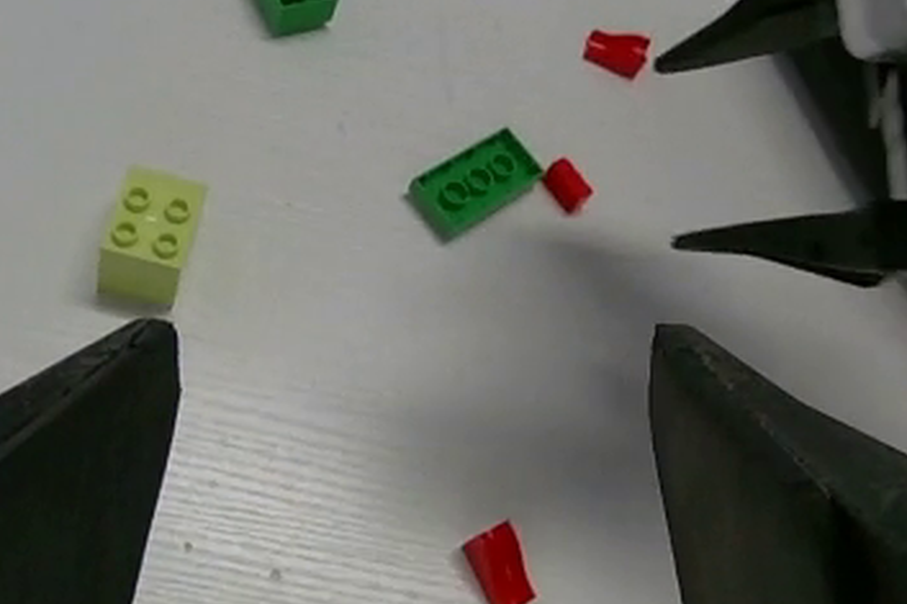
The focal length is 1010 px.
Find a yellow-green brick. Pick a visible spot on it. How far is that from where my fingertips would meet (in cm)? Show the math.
Where the fingertips would meet: at (409, 344), depth ~ 14.9 cm
Yellow-green brick: at (150, 235), depth ~ 39.1 cm
Forward = object depth - fingertip depth = 39.1 - 14.9 = 24.2 cm
Right of the fingertips ~ -10.9 cm
Down from the fingertips ~ -1.5 cm
Straight-line distance = sqrt(forward**2 + right**2 + down**2) = sqrt(24.2**2 + (-10.9)**2 + (-1.5)**2) = 26.6 cm
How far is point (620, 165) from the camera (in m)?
0.54
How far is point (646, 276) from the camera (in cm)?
50.7
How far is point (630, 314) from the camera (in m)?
0.49
